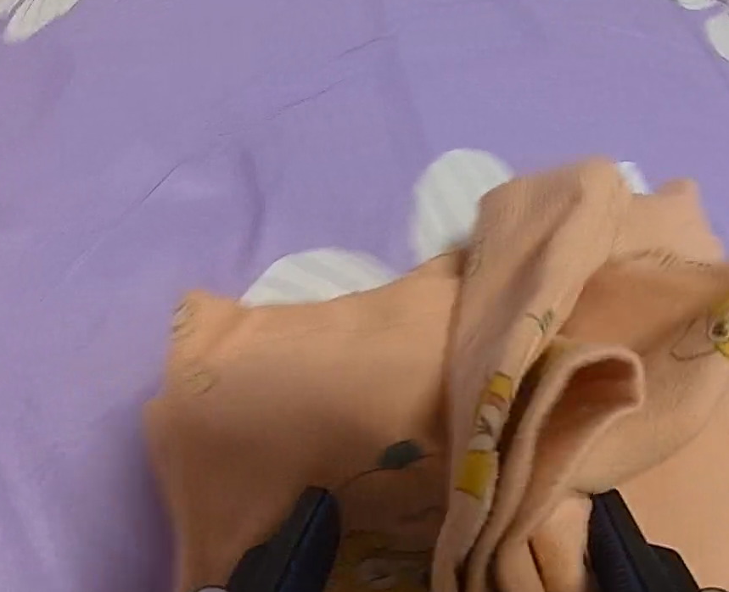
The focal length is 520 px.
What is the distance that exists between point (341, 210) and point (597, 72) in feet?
0.59

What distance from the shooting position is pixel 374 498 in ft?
0.37

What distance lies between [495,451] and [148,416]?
0.10 m

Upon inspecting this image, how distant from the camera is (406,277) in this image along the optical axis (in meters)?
0.16

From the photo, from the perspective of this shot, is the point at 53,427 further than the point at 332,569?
Yes

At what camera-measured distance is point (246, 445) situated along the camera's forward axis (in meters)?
0.12

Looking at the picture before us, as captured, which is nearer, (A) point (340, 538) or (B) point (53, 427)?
(A) point (340, 538)

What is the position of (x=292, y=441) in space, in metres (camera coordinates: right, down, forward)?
(-0.018, 0.035, 0.123)

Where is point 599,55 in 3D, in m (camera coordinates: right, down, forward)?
(0.132, -0.150, 0.267)

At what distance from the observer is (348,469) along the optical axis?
118 millimetres

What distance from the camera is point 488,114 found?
0.739 ft

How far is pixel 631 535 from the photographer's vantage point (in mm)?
79

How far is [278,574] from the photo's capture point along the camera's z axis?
0.08 m

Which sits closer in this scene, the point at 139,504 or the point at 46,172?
the point at 139,504

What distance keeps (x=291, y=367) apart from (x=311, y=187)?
0.08m

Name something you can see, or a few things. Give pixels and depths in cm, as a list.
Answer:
- purple flowered bedspread (128, 196): 18.3 cm

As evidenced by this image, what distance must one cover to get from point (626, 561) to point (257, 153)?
18.3 cm

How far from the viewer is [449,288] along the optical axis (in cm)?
14.7
